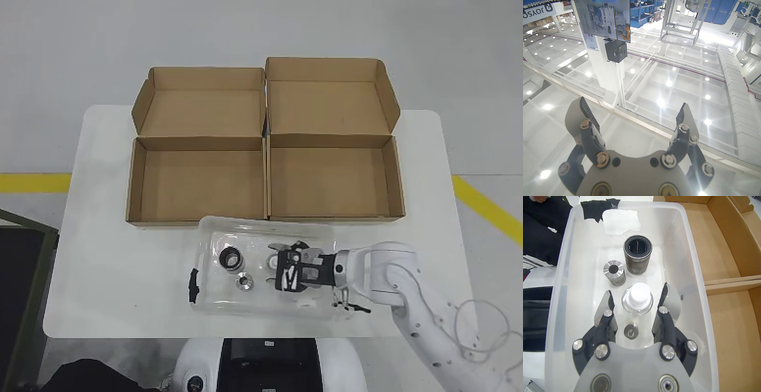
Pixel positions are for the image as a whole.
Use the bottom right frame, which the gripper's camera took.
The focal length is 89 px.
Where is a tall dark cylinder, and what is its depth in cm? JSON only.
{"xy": [637, 255], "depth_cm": 15.1}
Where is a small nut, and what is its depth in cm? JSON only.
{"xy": [630, 331], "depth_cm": 14.0}
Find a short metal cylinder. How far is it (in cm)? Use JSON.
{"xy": [614, 273], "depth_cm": 16.3}
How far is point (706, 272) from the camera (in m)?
0.222
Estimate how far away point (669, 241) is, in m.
0.194
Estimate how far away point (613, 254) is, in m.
0.229
